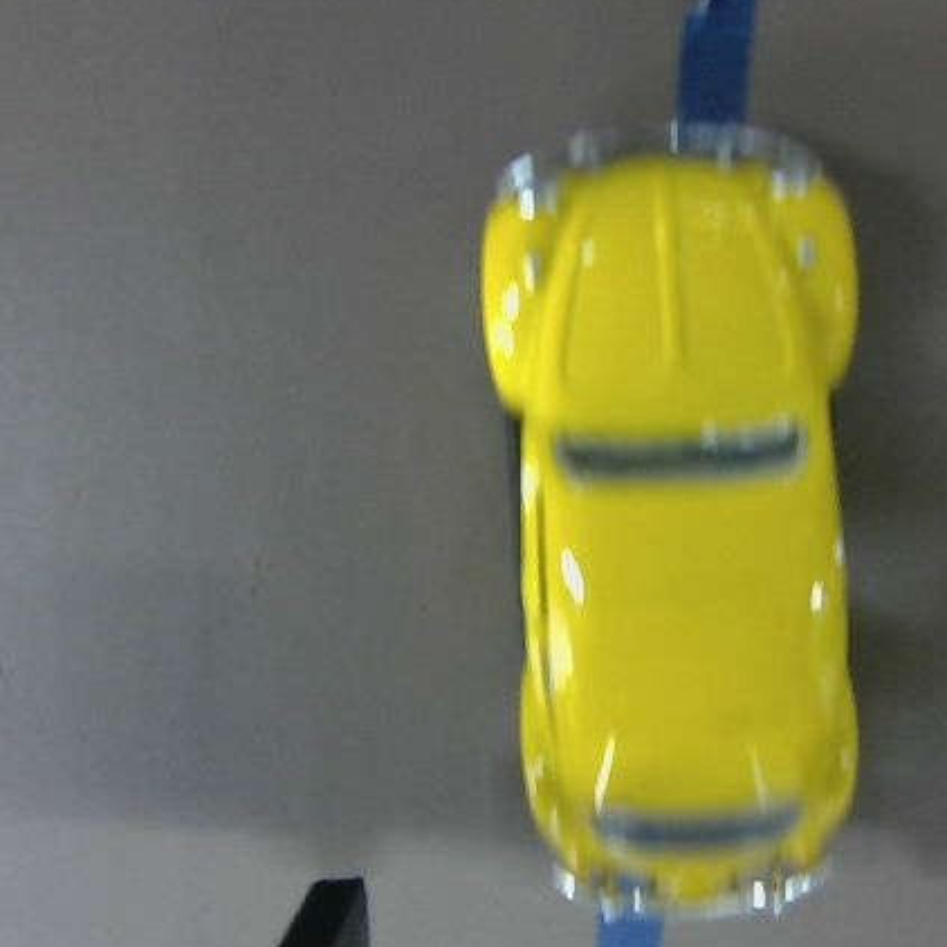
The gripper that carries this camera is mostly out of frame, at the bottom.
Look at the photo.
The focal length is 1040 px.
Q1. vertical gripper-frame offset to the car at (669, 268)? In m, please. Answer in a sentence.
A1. Go 0.092 metres up.

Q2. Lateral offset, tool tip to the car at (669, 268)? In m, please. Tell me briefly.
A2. 0.004 metres left, roughly.

